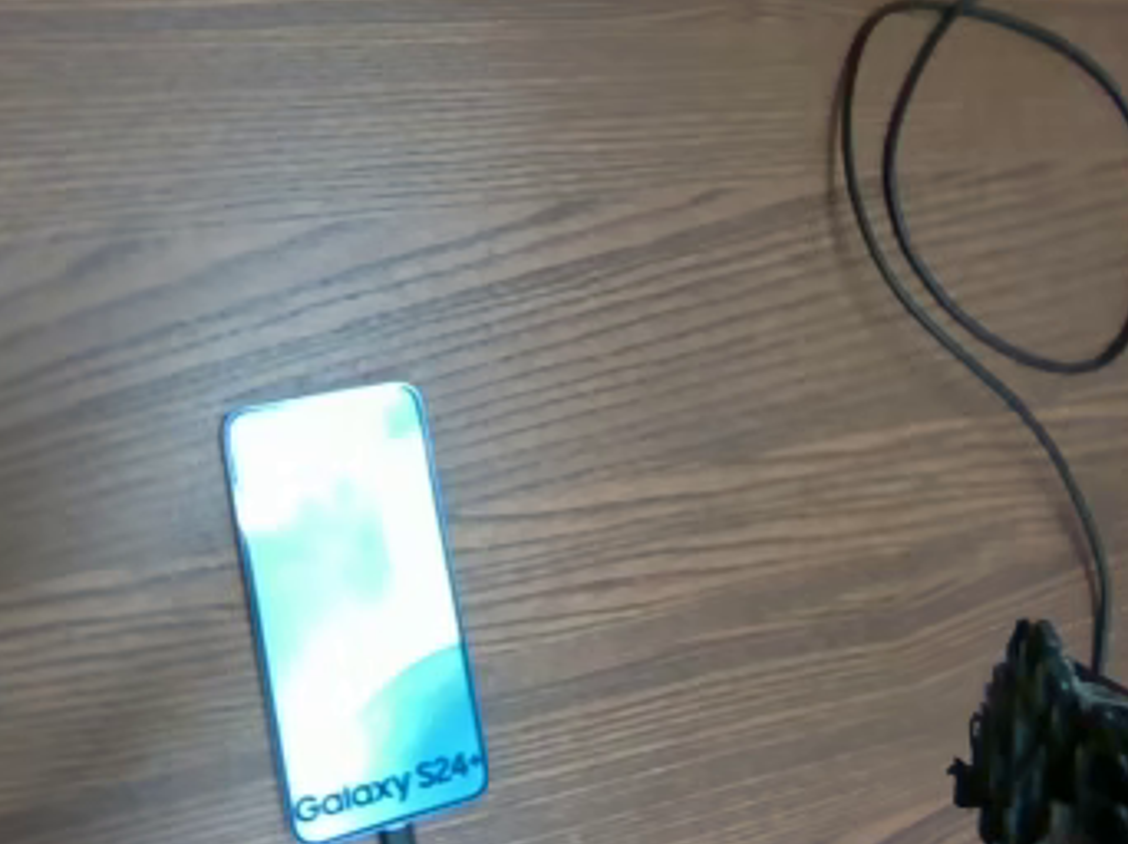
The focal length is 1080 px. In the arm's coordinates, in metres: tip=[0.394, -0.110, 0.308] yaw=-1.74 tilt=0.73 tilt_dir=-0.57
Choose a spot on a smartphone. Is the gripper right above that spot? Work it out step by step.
Smartphone: pixel (338, 515)
Going straight down, the gripper lands at: (196, 578)
Gap right in the image ≈ 0.049 m
Gap up in the image ≈ 0.024 m
Image right, in the arm's axes = (cos(yaw), sin(yaw)) = (cos(-1.74), sin(-1.74)) = (-0.168, -0.986)
Image up, in the arm's axes = (-sin(yaw), cos(yaw)) = (0.986, -0.168)
Move = gap right × image right + gap up × image up = 0.049 × (-0.168, -0.986) + 0.024 × (0.986, -0.168) = (0.015, -0.052) m
New position = tip + move = (0.394, -0.110) + (0.015, -0.052) = (0.409, -0.162) m
Length of the move = √(0.015² + (-0.052)²) = 0.054 m
Lined up (within 0.02 m)? 0.054 ≥ 0.02, so no
